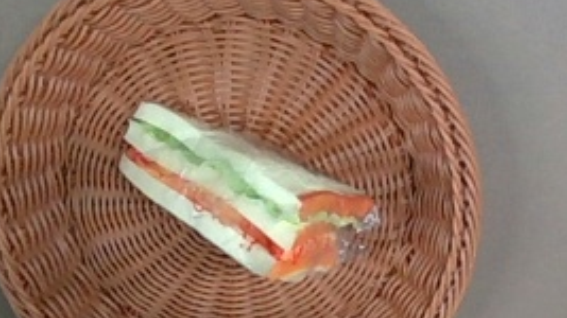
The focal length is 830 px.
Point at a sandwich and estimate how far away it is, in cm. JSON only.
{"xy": [281, 217], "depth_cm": 45.2}
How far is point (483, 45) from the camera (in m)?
0.503
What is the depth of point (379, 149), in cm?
50.7
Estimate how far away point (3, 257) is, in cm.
48.5
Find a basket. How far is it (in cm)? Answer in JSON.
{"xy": [251, 41], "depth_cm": 49.1}
